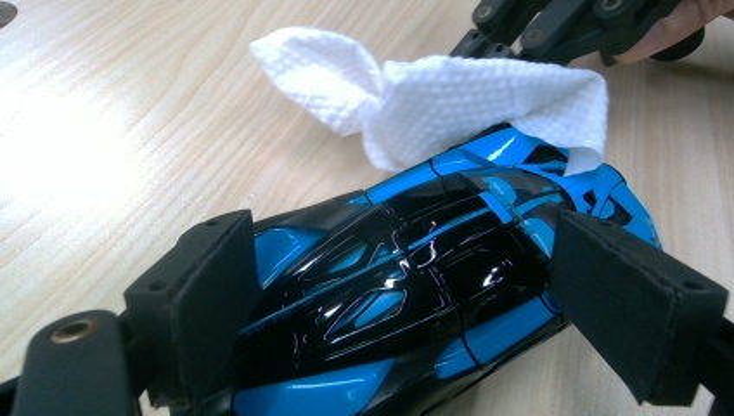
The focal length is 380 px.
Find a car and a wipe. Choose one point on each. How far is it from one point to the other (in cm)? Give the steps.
Car: at (404, 302), depth ≈ 9.1 cm
Wipe: at (419, 104), depth ≈ 12.4 cm
Offset across the image ≈ 5.8 cm
Depth offset = 12.4 − 9.1 = 3.3 cm
Total distance = √(offset across the image² + depth offset²) = √(5.8² + 3.3²) = 6.7 cm
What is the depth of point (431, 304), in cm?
9.1
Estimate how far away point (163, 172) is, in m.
0.157
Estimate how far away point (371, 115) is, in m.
0.133
